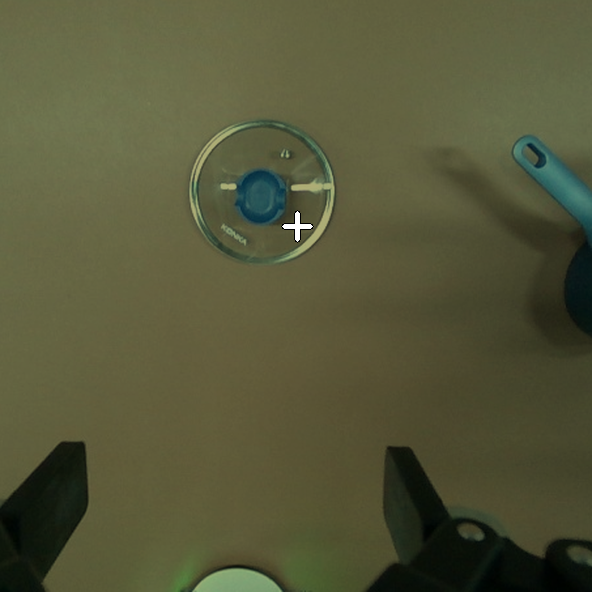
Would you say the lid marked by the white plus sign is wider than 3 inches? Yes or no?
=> yes
